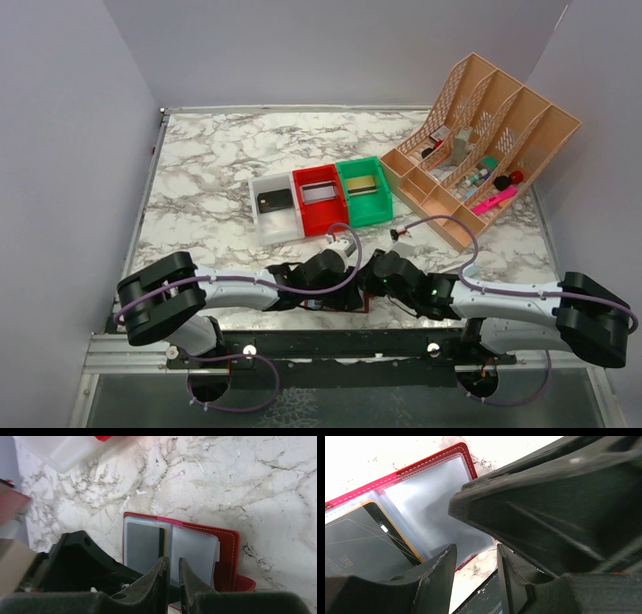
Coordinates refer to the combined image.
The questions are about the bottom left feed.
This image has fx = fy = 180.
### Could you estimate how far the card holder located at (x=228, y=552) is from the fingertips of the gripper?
roughly 4.9 centimetres

